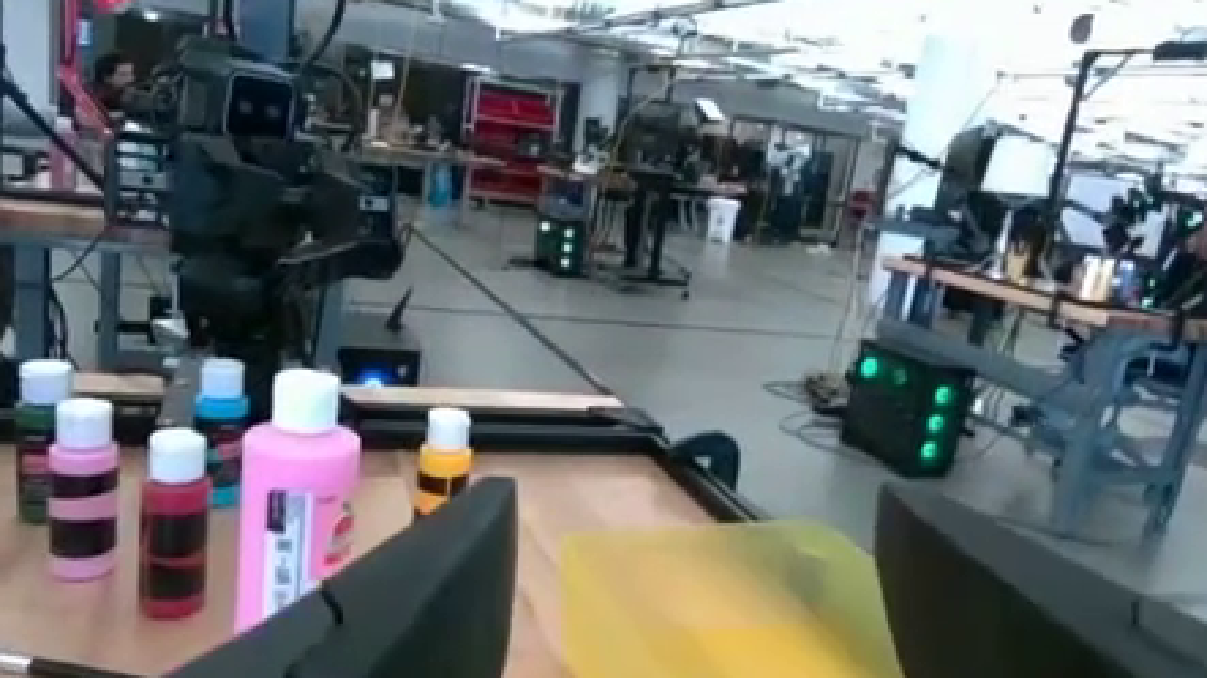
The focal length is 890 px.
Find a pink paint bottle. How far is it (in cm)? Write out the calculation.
Position in the image: (303, 450)
Edge pixels: (240, 499), (343, 504)
Span in the image = √((343 − 240)² + (504 − 499)²) = 103 px
Real span ≈ 4.4 cm
Distance = focal length × real span ÷ span in the image = 890 × 4.4 ÷ 103 = 38.0 cm
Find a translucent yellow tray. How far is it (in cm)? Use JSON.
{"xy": [731, 663], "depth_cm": 51.5}
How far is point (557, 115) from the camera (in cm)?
587.4
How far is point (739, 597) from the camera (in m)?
0.55
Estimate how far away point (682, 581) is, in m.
0.54
